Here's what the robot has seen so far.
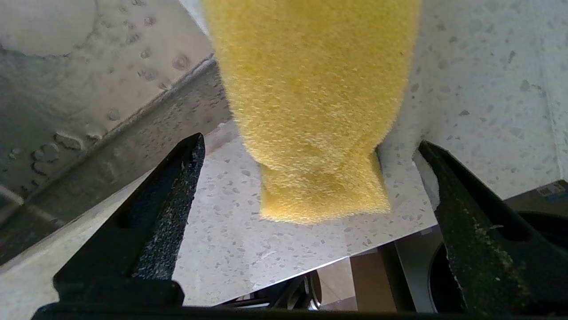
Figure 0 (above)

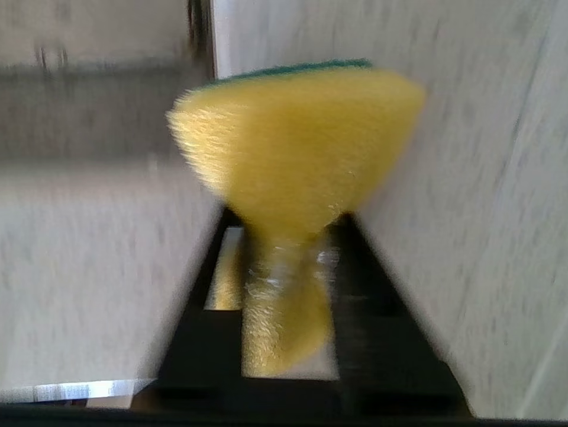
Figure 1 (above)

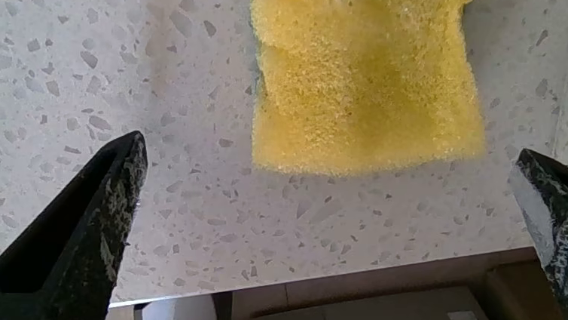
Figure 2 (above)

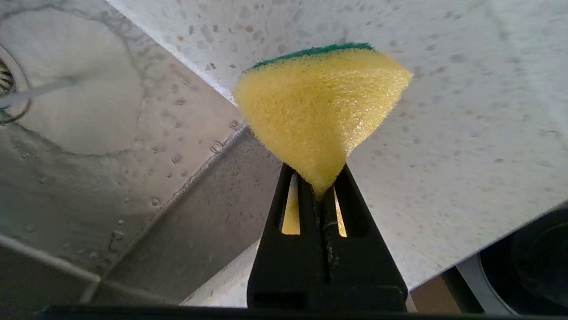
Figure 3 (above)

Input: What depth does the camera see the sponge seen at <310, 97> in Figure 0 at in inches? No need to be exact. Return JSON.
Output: {"value_in": 4}
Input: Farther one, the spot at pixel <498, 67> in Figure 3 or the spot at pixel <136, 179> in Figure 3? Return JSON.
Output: {"value": "spot at pixel <136, 179> in Figure 3"}
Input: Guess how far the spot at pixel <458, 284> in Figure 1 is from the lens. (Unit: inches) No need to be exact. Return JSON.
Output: {"value_in": 7}
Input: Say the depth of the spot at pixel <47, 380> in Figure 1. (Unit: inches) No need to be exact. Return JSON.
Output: {"value_in": 6}
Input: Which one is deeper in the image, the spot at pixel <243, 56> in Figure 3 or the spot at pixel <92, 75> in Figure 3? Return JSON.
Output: {"value": "spot at pixel <92, 75> in Figure 3"}
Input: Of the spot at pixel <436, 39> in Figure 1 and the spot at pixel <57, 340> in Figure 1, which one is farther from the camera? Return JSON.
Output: {"value": "spot at pixel <57, 340> in Figure 1"}
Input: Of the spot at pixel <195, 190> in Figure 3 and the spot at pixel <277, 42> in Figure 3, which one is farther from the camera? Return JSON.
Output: {"value": "spot at pixel <195, 190> in Figure 3"}
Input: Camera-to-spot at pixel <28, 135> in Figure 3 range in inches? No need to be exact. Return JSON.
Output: {"value_in": 14}
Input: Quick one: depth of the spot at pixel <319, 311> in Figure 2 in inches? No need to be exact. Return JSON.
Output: {"value_in": 49}
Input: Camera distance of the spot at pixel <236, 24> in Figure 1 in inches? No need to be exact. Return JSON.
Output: {"value_in": 4}
